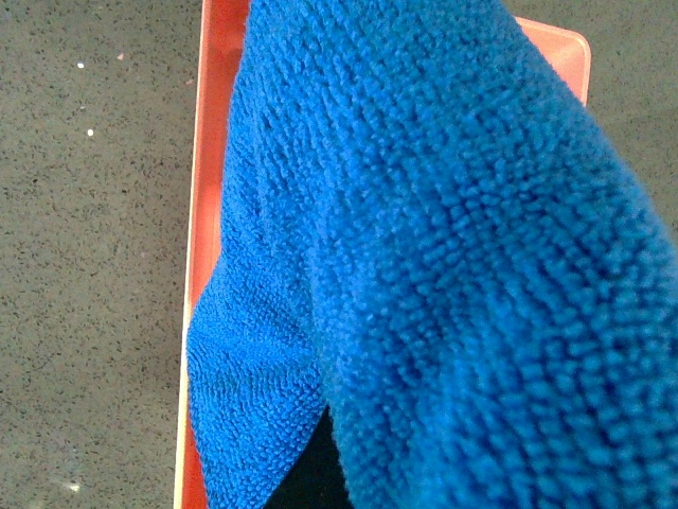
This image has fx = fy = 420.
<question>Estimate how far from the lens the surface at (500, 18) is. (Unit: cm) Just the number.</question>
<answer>7.1</answer>
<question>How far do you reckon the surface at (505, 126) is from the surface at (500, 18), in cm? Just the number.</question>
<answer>2.3</answer>
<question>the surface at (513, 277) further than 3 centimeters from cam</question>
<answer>yes</answer>
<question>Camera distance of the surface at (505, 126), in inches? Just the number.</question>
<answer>2.4</answer>
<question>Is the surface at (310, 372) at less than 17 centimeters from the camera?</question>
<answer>yes</answer>
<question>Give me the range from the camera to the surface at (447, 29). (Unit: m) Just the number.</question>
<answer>0.067</answer>
